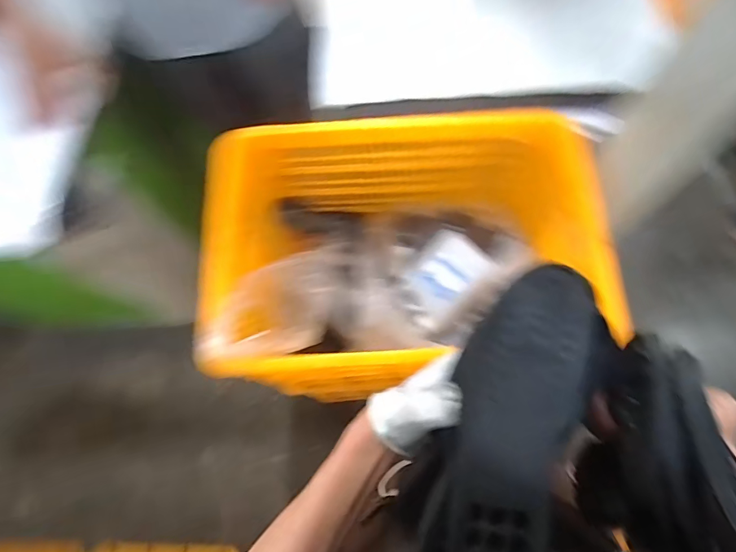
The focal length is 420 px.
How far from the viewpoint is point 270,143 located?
0.757 metres

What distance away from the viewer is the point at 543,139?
68.9 centimetres

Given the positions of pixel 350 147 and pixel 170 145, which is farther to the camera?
pixel 170 145

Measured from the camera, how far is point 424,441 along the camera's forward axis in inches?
13.27

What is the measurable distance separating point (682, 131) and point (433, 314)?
0.536 metres

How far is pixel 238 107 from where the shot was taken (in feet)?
3.768

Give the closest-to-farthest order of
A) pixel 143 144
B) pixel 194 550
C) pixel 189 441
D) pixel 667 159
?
pixel 667 159 < pixel 143 144 < pixel 194 550 < pixel 189 441

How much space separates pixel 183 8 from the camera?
96.1 centimetres

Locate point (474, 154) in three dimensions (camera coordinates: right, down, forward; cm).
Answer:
(21.3, -23.9, 80.3)

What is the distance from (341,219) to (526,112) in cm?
47.4

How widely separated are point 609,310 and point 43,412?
1.547 meters

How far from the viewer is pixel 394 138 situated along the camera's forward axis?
809 millimetres

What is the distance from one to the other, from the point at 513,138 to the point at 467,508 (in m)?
0.651

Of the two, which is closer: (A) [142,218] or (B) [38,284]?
(A) [142,218]

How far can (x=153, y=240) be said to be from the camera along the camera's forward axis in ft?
3.711

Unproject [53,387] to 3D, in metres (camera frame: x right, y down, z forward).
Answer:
(-0.940, 0.337, 1.373)

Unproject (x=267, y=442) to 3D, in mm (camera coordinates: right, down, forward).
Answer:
(-290, 495, 1280)

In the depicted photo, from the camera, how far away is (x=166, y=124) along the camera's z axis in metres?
1.077

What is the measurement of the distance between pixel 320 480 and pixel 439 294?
54.9 cm

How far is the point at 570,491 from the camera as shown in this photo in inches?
14.65

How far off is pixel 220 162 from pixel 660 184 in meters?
0.744

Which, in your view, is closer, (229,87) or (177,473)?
(229,87)

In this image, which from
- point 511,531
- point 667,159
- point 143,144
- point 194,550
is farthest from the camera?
point 194,550
